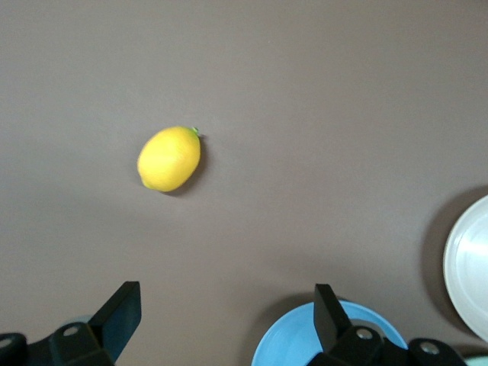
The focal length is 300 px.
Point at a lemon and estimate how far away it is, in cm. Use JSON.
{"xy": [169, 159], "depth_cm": 33.8}
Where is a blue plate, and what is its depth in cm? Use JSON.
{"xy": [297, 343], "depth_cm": 37.0}
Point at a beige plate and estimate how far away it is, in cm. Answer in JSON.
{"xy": [469, 267], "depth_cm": 36.3}
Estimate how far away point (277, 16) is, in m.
0.398
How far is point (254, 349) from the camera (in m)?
0.378
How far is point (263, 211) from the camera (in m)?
0.387
